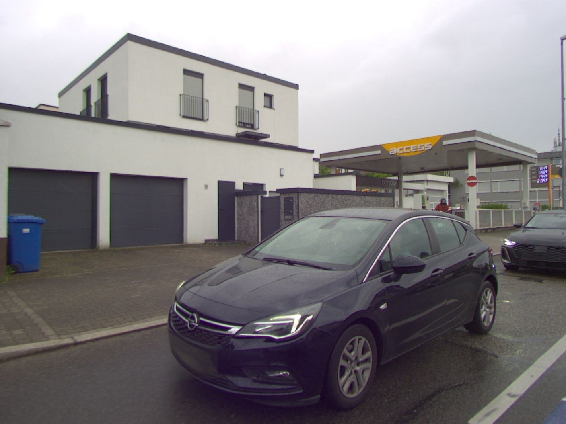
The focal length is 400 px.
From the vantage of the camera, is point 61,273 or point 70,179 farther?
point 70,179

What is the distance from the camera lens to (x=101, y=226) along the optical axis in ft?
35.8

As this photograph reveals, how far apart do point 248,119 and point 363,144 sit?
8.79 metres

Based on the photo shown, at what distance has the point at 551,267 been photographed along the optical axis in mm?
8988

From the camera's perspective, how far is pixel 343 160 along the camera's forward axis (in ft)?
90.4

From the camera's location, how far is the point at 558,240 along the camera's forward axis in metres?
8.91

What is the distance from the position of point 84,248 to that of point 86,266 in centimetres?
301

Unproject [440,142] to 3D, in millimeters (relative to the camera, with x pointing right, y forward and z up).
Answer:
(8711, 22800, 3765)

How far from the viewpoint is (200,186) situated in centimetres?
1323

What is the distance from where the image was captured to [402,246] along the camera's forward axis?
14.5 ft

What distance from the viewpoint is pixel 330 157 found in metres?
28.2

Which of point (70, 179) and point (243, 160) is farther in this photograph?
point (243, 160)

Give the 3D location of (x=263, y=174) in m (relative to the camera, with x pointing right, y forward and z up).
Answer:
(-0.76, 15.21, 1.40)

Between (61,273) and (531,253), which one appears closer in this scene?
(61,273)

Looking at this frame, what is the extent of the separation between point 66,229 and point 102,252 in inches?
58.1

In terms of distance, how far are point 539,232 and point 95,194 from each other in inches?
437

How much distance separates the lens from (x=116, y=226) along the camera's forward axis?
11.5 meters

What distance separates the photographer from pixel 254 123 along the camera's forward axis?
21543mm

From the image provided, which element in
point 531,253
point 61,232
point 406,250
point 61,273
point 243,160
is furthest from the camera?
point 243,160

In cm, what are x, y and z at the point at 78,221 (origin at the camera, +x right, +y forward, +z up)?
(-567, 1069, -24)

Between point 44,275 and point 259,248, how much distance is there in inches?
198

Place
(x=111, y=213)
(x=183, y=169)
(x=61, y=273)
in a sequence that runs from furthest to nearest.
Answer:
1. (x=183, y=169)
2. (x=111, y=213)
3. (x=61, y=273)

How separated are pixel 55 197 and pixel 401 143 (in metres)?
19.7
